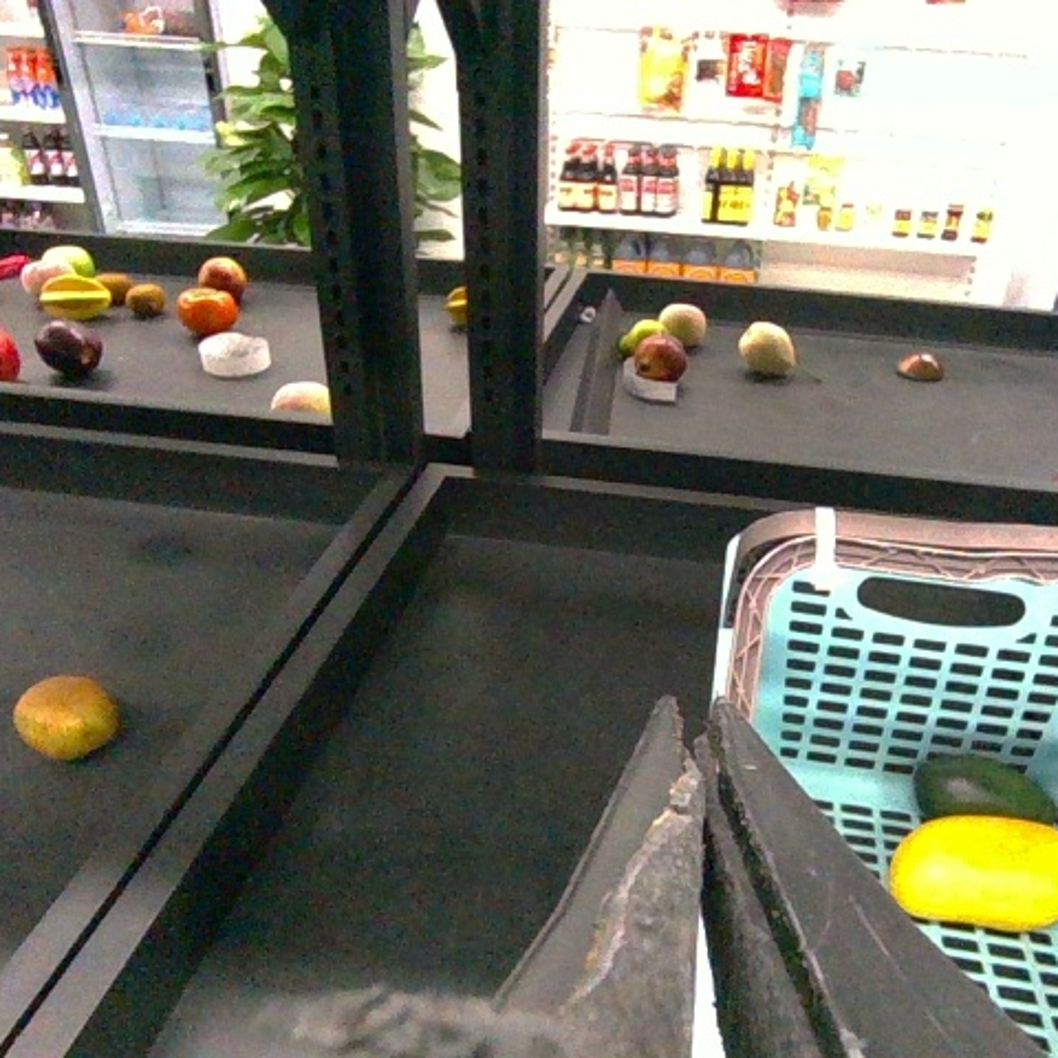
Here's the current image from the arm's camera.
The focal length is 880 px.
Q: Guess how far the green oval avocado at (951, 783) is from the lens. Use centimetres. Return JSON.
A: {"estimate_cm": 57.0}
